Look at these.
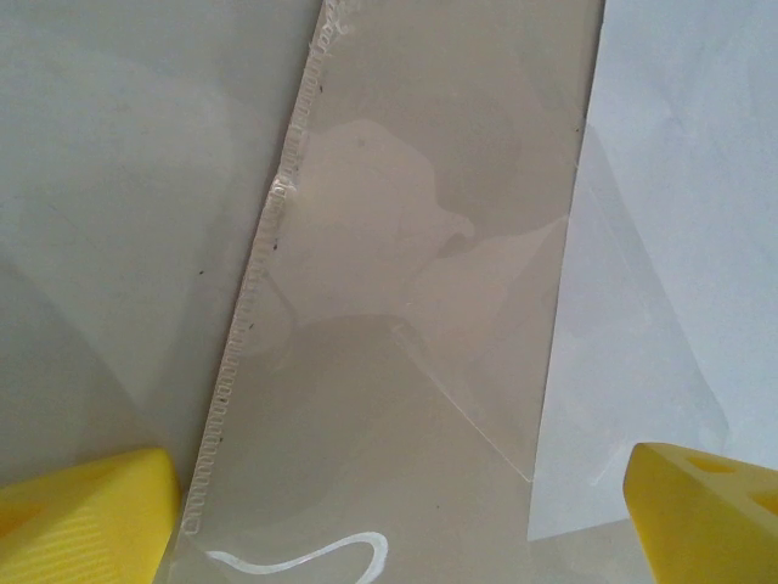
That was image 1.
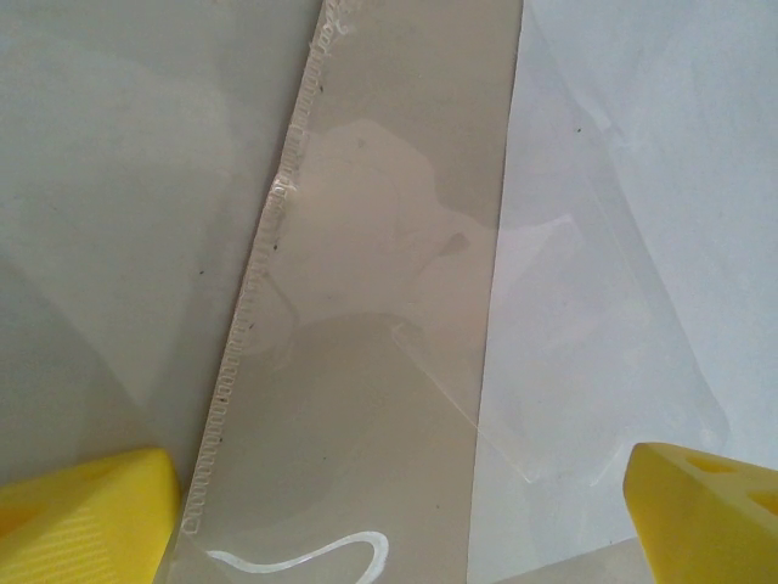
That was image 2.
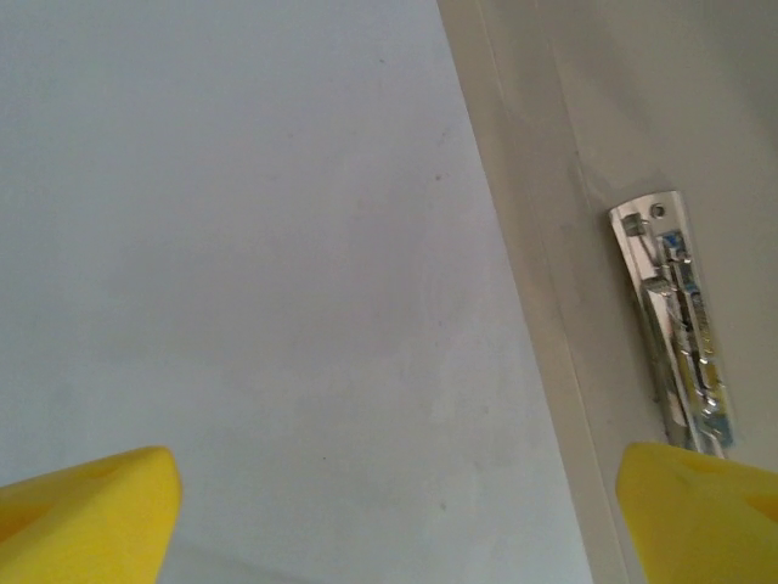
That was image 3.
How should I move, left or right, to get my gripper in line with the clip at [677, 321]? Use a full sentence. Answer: In this image, the clip at [677, 321] sits on the gripper's right.
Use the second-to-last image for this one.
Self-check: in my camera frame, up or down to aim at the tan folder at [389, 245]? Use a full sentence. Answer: In the wrist camera frame, the gripper points at the tan folder at [389, 245] by going up.
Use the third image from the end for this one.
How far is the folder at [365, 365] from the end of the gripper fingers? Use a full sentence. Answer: The distance from the fingertips to the folder at [365, 365] is 2.4cm.
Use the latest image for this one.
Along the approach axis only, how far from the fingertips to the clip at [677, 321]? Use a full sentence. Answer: Only counting the approach direction, the clip at [677, 321] is forward of the fingertip plane by 8.7cm.
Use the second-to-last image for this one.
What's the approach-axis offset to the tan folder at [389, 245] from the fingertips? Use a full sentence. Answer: Depth-wise, along the approach, the tan folder at [389, 245] lies in front of the fingers by 3.1cm.
